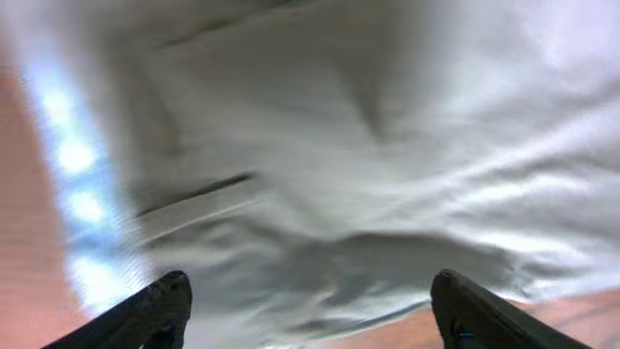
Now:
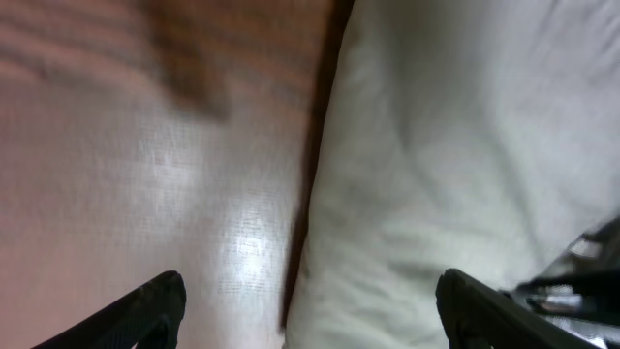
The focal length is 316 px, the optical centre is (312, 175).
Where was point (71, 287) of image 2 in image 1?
[41, 178]
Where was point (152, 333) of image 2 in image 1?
on the gripper
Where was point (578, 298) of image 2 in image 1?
out of view
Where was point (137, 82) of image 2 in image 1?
out of view
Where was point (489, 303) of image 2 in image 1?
on the gripper
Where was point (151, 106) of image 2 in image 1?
out of view
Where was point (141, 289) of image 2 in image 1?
on the gripper
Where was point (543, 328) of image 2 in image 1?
on the gripper
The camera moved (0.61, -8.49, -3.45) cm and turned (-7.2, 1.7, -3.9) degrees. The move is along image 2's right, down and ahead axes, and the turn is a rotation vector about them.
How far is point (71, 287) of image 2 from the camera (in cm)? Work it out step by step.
Match in image 1: (41, 178)
Lens distortion: small
Without the rotation = (41, 178) rotated by (7.2, -1.7, 3.9) degrees = (23, 118)
Disparity in y = 118 - 287 = -169 px
Pixels from centre = 118 - 175 = -57 px
Depth = (focal length * move down - pixels from centre * move ahead) / disparity = (316 * (-8.49) - (-57) * (-3.45)) / (-169) = (-2682.84 - 196.65) / (-169) = -2879.49 / (-169) = 17.0 cm
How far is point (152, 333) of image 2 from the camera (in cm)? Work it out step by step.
Match in image 1: it moves with the camera, so can't triangulate
Depth by eye ≈ 8.0 cm
